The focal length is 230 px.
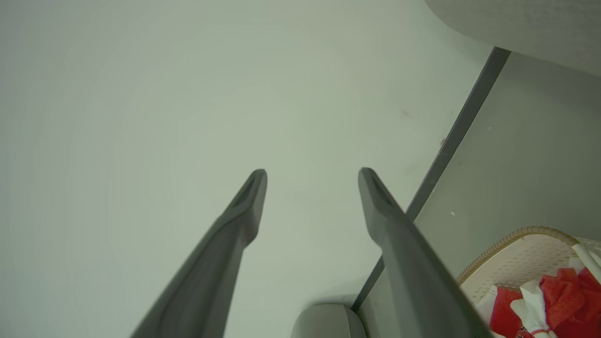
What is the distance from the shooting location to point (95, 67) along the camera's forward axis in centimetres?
44.9

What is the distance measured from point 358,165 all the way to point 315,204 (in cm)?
19.0

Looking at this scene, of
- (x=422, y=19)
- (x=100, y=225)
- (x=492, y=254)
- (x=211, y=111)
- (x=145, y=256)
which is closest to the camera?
(x=492, y=254)

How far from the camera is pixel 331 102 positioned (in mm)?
530

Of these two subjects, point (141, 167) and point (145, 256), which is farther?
point (145, 256)

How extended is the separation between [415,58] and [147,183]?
2.436 feet

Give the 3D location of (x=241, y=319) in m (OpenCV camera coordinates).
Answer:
(-0.325, 0.823, 1.236)

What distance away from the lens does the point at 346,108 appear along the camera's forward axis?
0.540 meters

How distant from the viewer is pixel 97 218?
0.663 meters

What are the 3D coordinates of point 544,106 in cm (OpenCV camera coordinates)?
(45.6, -11.5, 41.1)

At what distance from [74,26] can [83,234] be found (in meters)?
0.589

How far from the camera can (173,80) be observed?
1.575 ft

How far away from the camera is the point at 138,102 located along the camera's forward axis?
50.1cm

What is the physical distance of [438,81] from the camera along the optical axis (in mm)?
515

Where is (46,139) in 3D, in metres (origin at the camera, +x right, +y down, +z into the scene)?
(-0.617, -0.071, 0.525)

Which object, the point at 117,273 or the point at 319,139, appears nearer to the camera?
the point at 319,139

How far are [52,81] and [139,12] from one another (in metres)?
0.259

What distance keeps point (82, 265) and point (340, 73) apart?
39.87 inches

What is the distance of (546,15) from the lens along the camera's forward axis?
15.6 centimetres

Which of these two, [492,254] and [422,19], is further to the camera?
[422,19]

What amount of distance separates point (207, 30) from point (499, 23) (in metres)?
0.443

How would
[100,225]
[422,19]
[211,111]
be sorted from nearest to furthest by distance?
[422,19], [211,111], [100,225]

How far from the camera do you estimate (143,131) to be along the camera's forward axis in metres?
0.543
